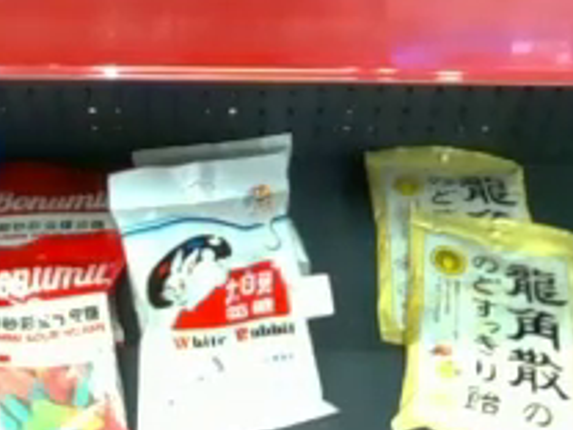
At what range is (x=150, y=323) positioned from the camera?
64.9 cm

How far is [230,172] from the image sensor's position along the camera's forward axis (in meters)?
0.705

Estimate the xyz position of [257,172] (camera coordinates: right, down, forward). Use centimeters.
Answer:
(-2.6, -3.4, 70.9)

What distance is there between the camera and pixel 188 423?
627mm

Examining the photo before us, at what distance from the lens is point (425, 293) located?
0.695 meters

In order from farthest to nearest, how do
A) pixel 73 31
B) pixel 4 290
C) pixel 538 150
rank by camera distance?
pixel 538 150
pixel 4 290
pixel 73 31

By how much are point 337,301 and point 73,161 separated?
26.1 cm

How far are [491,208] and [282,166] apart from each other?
178 millimetres

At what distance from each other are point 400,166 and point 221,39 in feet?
1.592

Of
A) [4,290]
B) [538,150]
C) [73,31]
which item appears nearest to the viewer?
[73,31]

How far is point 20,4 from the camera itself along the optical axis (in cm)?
29.8

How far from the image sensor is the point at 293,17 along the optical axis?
0.310 metres

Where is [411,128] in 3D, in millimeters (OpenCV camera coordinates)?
(105, -76, 793)

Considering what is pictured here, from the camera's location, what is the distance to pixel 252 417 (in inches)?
24.94

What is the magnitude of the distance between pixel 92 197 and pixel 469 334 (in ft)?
1.024

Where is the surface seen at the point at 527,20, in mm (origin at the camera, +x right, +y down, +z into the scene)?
(82, -68, 321)

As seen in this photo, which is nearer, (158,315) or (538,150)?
(158,315)

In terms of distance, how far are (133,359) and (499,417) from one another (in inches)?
10.10

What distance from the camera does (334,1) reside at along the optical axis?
0.309 meters

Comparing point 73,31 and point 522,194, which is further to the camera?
point 522,194

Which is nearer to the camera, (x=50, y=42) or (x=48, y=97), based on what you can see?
(x=50, y=42)

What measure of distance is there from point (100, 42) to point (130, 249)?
0.376m

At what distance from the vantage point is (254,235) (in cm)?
68.8
